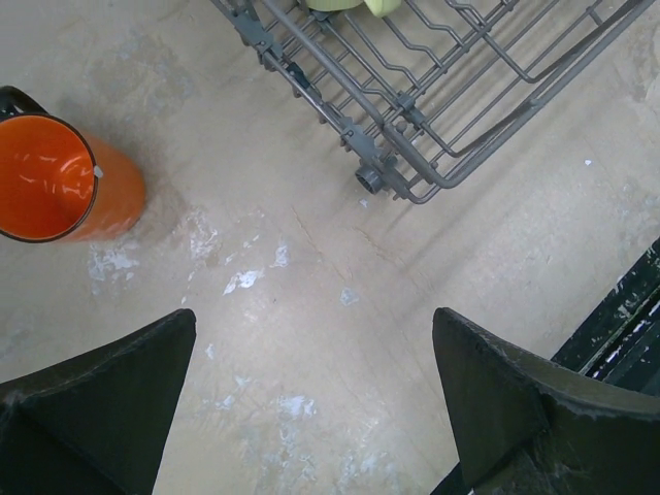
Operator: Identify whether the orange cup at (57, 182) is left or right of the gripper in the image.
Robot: Left
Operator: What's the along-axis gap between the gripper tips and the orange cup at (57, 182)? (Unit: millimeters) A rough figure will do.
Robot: Approx. 194 millimeters
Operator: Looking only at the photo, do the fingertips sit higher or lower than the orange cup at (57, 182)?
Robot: Lower
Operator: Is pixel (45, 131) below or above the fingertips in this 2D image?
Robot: Above
